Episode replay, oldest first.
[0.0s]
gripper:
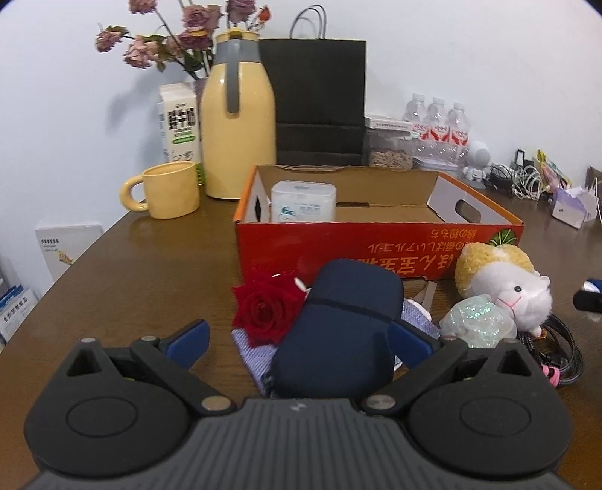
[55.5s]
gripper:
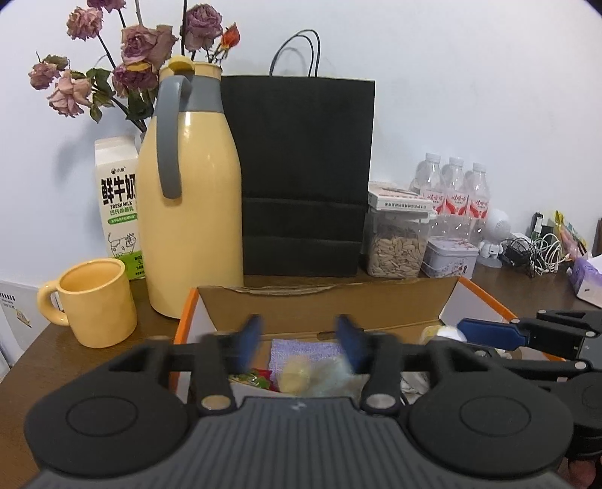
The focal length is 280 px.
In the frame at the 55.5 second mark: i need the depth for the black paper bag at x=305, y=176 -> In camera coordinates, the black paper bag at x=305, y=176 has a depth of 42.2 cm.
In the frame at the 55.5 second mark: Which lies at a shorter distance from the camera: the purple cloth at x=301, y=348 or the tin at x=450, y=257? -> Comparing how far the purple cloth at x=301, y=348 and the tin at x=450, y=257 are from the camera, the nearer is the purple cloth.
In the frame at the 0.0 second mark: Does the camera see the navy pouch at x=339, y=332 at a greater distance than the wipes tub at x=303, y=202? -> No
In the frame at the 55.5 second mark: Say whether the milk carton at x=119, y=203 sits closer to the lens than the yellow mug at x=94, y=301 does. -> No
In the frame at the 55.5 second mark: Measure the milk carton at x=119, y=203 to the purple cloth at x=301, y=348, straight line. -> Measured point to point, the milk carton at x=119, y=203 and the purple cloth at x=301, y=348 are 33.3 cm apart.
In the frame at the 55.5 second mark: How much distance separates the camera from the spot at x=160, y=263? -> The distance between the lens and the spot at x=160, y=263 is 30.2 cm.
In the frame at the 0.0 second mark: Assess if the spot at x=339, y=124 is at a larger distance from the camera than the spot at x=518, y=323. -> Yes
